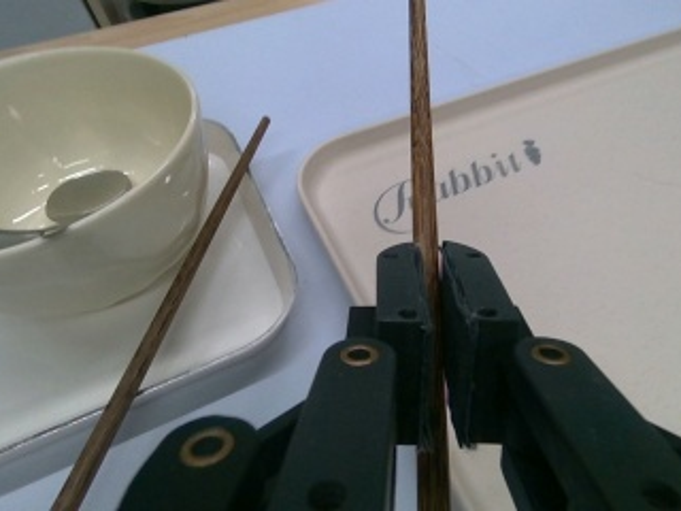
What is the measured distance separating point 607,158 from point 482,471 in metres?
0.178

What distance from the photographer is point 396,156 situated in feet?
0.815

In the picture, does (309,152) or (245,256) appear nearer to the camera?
(245,256)

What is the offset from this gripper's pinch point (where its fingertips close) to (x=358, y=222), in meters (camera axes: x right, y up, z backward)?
(-0.011, 0.023, -0.110)

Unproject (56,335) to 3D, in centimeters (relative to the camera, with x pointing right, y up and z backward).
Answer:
(-11.6, -3.3, -20.0)

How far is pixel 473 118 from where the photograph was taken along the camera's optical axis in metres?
0.262

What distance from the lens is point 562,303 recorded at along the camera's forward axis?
0.185 m

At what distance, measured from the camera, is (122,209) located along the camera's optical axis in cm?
14.9

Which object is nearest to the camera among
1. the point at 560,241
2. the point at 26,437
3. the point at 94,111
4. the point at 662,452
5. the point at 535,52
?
the point at 662,452

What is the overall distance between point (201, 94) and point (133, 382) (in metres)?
0.206

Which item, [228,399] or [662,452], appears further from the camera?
[228,399]

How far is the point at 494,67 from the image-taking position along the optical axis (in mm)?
297

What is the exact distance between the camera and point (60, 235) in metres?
0.142

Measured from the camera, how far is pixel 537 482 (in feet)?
0.203

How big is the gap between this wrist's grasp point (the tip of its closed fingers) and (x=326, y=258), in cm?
10.5

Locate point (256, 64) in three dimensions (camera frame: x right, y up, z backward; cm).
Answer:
(-5.7, 13.0, -32.1)

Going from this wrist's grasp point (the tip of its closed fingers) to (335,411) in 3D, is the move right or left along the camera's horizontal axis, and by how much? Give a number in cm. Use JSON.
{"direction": "left", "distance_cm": 2.0}

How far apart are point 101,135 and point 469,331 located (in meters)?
0.219

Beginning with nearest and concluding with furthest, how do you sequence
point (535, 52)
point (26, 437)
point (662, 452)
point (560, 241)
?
1. point (662, 452)
2. point (26, 437)
3. point (560, 241)
4. point (535, 52)

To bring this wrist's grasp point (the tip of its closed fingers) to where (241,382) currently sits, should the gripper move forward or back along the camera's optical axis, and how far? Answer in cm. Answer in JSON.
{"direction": "forward", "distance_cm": 6.9}

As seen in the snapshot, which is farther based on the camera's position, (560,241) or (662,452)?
(560,241)

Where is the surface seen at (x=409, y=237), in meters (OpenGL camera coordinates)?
(0.033, 0.008, -0.214)

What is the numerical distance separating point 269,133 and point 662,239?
0.214m

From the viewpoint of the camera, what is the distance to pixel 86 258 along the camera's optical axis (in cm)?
15.4

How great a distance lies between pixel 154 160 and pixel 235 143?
0.039m

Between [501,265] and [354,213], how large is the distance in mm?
73

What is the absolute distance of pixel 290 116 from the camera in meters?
0.283
